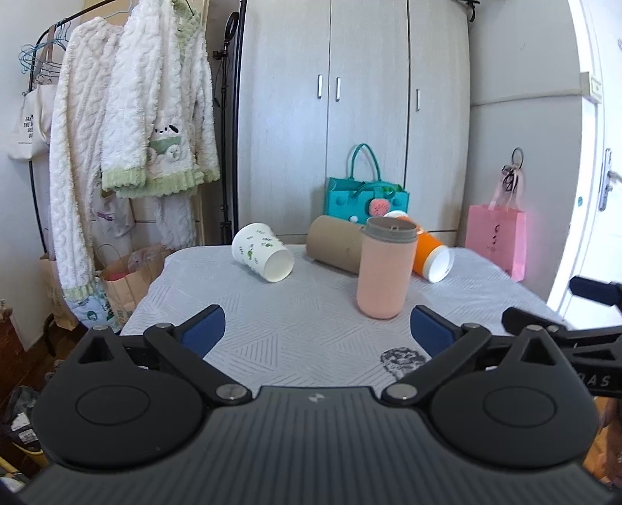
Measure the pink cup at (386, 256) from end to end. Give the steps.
Physical span ≈ 11.9 cm
Opposite edges: (382, 319), (390, 217)
Span in the image = √((390 − 382)² + (319 − 217)²) = 102 px
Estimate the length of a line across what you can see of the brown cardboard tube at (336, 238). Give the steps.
Physical span ≈ 7.2 cm
Opposite edges: (330, 264), (342, 220)
Span in the image = √((342 − 330)² + (264 − 220)²) = 46 px
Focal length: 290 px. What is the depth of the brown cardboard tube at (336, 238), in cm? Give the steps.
Distance = focal length × physical span ÷ span in the image = 290 × 7.2 ÷ 46 = 45.4 cm
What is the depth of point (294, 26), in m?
0.894
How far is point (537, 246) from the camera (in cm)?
80.1
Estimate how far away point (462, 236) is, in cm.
127.3
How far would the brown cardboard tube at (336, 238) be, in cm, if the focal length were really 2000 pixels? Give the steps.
Distance = focal length × physical span ÷ span in the image = 2000 × 7.2 ÷ 46 = 313.0 cm
